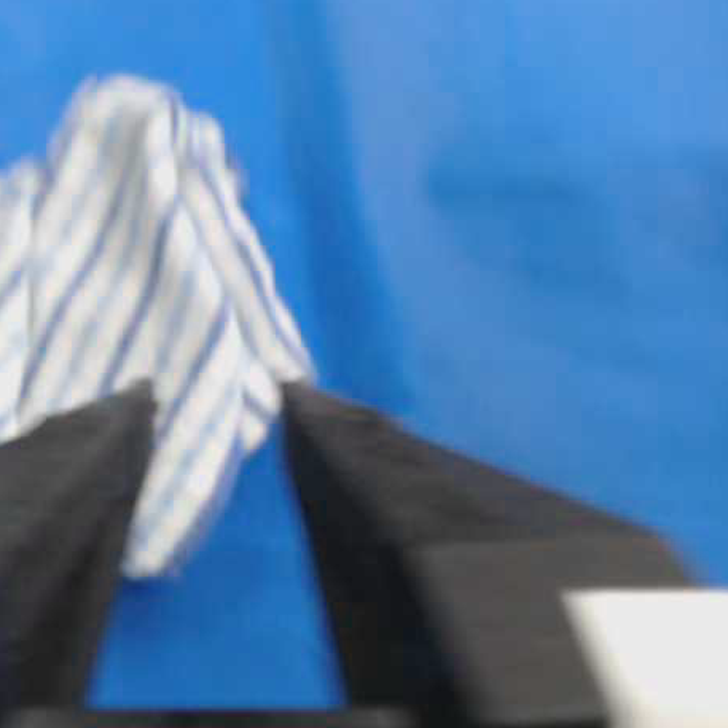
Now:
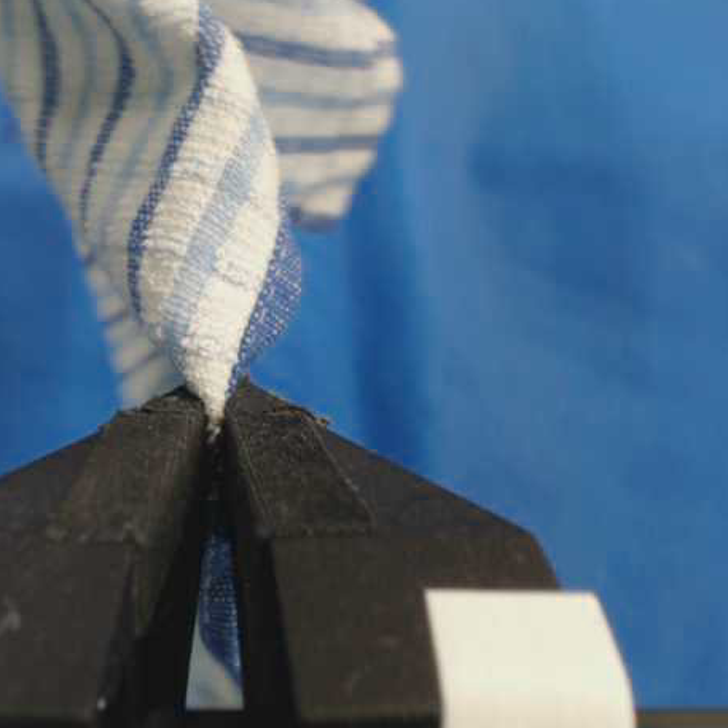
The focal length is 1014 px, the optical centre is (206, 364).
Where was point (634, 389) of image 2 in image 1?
[596, 358]
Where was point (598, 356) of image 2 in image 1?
[554, 331]
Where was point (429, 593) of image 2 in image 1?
on the gripper
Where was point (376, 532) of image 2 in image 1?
on the gripper
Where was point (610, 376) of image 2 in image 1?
[570, 348]
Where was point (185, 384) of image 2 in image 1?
moved
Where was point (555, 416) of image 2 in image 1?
[519, 386]
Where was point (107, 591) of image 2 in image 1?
on the gripper
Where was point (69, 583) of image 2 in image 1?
on the gripper
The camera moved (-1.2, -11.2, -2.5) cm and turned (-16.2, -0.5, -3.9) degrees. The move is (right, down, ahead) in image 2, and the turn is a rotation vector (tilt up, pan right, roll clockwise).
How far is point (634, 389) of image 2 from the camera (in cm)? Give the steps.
Same point in image 1: (596, 358)
Lens distortion: small
Corrected for the turn = (596, 358) rotated by (16.2, 0.5, 3.9) degrees = (631, 91)
Disparity in y = 91 − 389 = -298 px
Pixels from centre = 91 − 364 = -273 px
Depth = (focal length × move down − pixels from centre × move ahead) ÷ disparity = (1014 × (-11.2) − (-273) × (-2.5)) ÷ (-298) = (-11356.8 − 682.5) ÷ (-298) = -12039.3 ÷ (-298) = 40.4 cm
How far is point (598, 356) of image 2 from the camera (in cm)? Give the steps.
Same point in image 1: (554, 331)
Lens distortion: small
Corrected for the turn = (554, 331) rotated by (16.2, 0.5, 3.9) degrees = (593, 59)
Disparity in y = 59 − 356 = -297 px
Pixels from centre = 59 − 364 = -305 px
Depth = (focal length × move down − pixels from centre × move ahead) ÷ disparity = (1014 × (-11.2) − (-305) × (-2.5)) ÷ (-297) = (-11356.8 − 762.5) ÷ (-297) = -12119.3 ÷ (-297) = 40.8 cm
